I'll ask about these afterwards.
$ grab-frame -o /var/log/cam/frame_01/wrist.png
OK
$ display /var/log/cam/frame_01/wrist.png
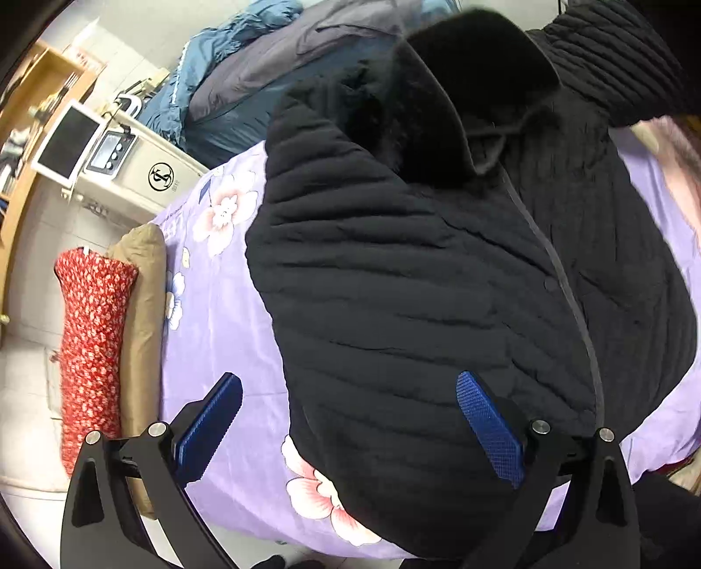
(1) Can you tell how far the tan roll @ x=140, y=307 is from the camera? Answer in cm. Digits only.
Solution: 37.3
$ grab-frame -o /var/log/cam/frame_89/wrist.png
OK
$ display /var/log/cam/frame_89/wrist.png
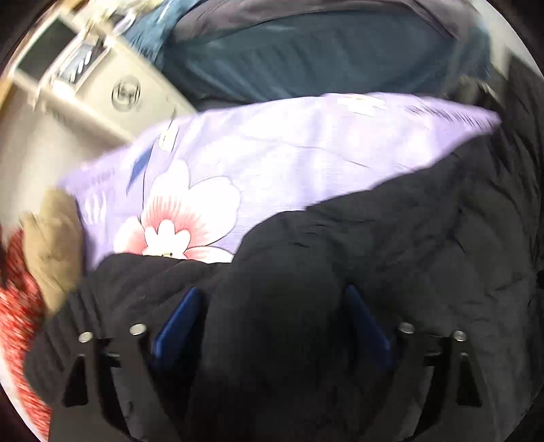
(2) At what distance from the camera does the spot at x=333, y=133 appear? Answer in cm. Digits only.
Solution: 14.1
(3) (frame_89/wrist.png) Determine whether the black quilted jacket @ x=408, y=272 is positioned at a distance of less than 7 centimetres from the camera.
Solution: No
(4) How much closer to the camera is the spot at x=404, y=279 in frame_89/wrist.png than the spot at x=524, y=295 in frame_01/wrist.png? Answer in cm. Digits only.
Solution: 10.5
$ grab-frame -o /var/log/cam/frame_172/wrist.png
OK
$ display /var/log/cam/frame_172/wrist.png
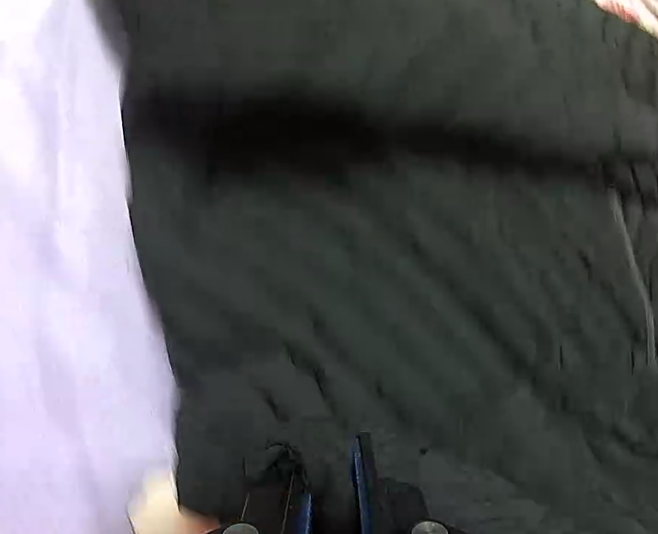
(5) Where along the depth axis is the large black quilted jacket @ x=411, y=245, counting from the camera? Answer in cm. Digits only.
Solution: 17.9
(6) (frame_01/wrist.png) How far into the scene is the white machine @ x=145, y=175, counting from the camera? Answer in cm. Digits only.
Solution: 82.7
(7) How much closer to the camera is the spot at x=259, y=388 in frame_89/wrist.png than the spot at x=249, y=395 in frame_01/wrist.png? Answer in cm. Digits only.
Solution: 23.1
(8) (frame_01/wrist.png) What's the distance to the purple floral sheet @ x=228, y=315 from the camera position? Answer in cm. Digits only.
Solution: 35.1
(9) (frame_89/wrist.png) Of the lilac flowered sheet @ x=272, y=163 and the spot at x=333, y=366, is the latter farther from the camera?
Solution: No
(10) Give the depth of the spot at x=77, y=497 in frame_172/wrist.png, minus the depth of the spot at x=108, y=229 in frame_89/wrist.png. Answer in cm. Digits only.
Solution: -5.7
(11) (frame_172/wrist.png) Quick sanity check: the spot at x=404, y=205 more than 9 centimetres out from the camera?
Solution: Yes
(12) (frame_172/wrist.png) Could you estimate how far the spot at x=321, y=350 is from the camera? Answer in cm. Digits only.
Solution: 15.9
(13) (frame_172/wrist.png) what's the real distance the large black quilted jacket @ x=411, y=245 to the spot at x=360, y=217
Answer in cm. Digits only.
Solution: 2.3
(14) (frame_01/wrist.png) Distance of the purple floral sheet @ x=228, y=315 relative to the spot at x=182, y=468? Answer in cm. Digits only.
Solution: 32.2
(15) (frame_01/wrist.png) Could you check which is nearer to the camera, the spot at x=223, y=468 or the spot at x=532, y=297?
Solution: spot at x=532, y=297
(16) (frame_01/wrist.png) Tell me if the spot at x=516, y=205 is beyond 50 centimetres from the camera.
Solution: No
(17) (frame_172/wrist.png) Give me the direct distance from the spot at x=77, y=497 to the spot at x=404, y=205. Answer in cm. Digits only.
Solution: 18.1
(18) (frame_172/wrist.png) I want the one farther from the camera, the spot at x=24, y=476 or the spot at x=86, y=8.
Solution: spot at x=86, y=8
